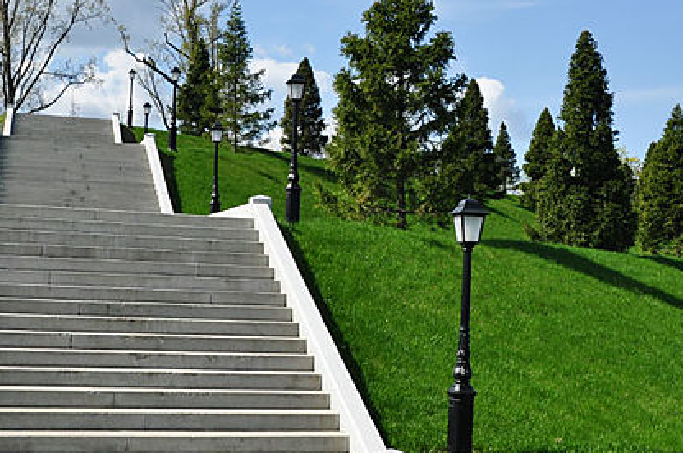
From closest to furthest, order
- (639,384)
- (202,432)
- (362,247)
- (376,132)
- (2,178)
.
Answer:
(202,432) < (639,384) < (362,247) < (376,132) < (2,178)

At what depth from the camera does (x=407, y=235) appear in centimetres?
2039

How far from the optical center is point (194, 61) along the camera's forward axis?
5500 centimetres

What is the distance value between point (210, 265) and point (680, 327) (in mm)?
9913

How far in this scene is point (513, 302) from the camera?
57.9ft

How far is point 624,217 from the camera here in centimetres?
3174

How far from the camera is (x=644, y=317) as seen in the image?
63.3 ft

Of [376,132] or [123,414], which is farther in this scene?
[376,132]

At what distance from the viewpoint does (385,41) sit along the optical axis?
2392 centimetres

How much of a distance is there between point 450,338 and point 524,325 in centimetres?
189

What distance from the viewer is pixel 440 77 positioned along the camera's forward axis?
24.0 meters

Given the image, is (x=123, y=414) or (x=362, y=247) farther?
(x=362, y=247)

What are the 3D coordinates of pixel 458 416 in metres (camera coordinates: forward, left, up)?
(11.28, -1.40, -2.24)

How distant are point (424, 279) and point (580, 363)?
3.51 m

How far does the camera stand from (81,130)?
41646 millimetres

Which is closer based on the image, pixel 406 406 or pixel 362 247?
pixel 406 406

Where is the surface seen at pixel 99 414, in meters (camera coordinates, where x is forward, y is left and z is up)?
(11.81, 2.88, -2.24)

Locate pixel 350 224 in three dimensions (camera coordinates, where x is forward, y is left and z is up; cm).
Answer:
(2029, -22, 6)

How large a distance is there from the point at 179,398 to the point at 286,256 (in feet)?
14.4

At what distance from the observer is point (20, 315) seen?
13895 mm

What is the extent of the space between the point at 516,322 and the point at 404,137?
8582 mm

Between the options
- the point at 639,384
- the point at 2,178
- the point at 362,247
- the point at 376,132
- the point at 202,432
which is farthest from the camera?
the point at 2,178

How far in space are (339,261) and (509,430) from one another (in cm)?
609
